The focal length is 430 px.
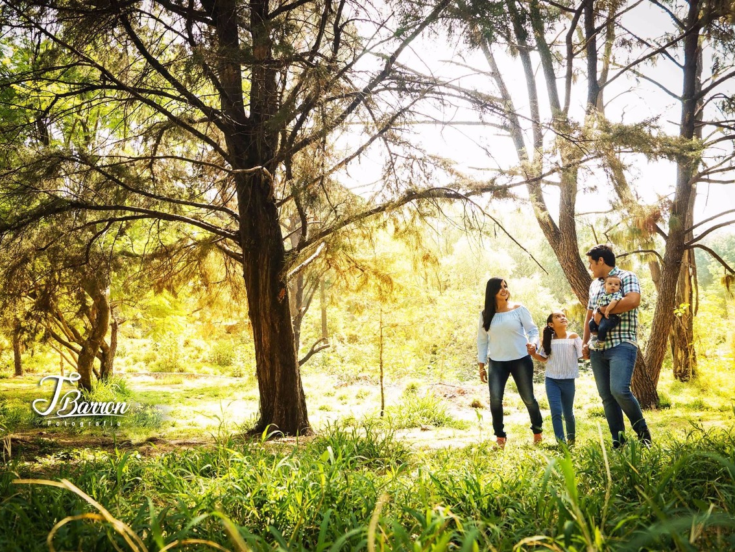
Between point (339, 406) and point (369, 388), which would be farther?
point (369, 388)

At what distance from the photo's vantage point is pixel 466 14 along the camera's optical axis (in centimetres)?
295

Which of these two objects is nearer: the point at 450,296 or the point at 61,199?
the point at 61,199

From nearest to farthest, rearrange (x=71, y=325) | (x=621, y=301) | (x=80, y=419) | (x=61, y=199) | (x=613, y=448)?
(x=613, y=448) → (x=621, y=301) → (x=61, y=199) → (x=80, y=419) → (x=71, y=325)

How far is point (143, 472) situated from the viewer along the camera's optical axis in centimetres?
256

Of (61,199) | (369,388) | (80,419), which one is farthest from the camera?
(369,388)

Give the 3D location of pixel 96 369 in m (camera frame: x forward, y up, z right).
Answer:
(11.00, -2.40, -7.01)

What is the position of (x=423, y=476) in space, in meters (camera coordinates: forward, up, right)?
(2.58, -1.19, 0.33)

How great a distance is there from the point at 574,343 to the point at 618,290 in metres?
0.82

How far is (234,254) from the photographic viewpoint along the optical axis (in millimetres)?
5830

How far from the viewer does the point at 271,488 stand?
2.14m

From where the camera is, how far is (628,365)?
3.36m

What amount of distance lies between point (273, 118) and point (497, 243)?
21.2 m

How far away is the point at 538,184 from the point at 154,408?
8184 millimetres

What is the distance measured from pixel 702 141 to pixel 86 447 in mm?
8534

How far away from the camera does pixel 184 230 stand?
25.7 ft

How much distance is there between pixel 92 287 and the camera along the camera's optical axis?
776 cm

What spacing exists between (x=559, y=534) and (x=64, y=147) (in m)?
5.85

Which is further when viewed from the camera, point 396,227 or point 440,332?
point 440,332

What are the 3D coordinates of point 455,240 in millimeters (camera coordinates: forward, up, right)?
(5561, 451, 1122)

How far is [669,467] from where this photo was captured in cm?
205

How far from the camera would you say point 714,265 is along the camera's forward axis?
1498 inches

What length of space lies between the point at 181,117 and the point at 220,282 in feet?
9.10
